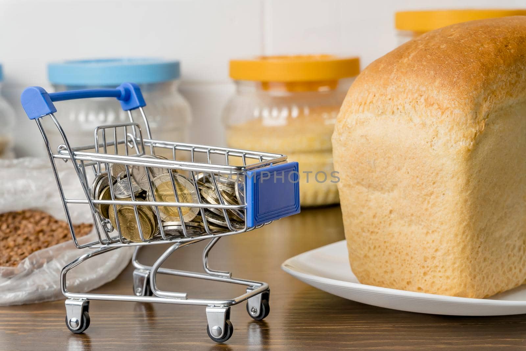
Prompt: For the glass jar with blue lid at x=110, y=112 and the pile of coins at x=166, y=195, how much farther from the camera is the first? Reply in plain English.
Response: It's 0.212m farther away.

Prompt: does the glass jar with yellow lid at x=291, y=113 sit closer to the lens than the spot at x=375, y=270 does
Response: nope

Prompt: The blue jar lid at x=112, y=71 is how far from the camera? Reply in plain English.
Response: 0.646m or so.

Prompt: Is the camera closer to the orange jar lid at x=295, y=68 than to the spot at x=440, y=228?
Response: nope

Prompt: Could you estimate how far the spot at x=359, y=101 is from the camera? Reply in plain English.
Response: About 0.474m from the camera.

